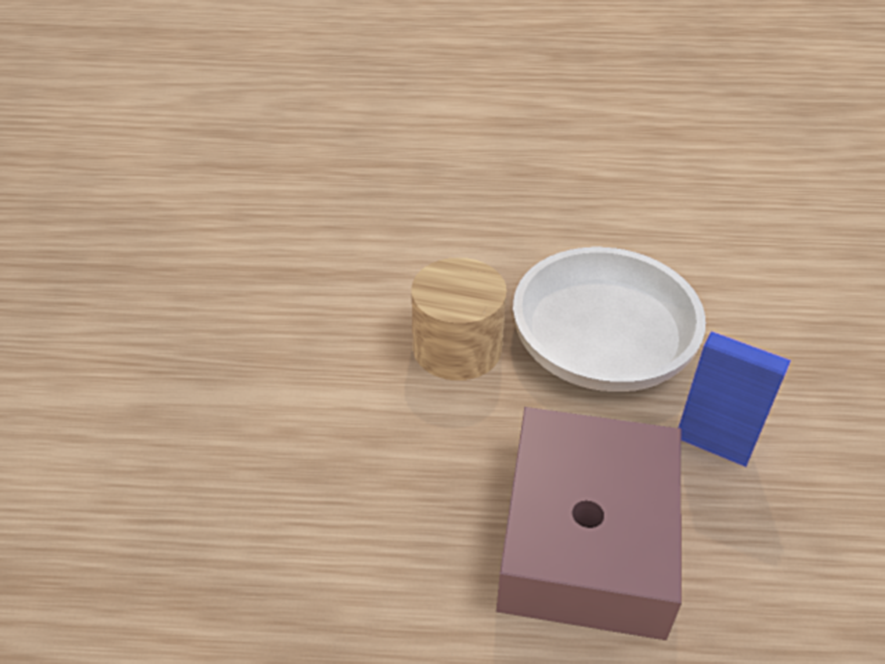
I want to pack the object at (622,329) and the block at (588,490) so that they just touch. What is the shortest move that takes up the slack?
~0.027 meters.
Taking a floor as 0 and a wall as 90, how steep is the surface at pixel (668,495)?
~0 deg.
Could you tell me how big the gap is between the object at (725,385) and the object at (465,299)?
~0.078 meters.
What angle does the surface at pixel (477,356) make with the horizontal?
~90 deg.
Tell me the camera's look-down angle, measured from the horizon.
~46 deg.
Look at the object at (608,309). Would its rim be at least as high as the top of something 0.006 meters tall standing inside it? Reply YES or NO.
YES.
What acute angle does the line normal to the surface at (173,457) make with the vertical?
~0 deg.
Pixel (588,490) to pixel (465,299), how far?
~0.094 meters.
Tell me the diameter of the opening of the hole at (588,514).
~0.011 meters.
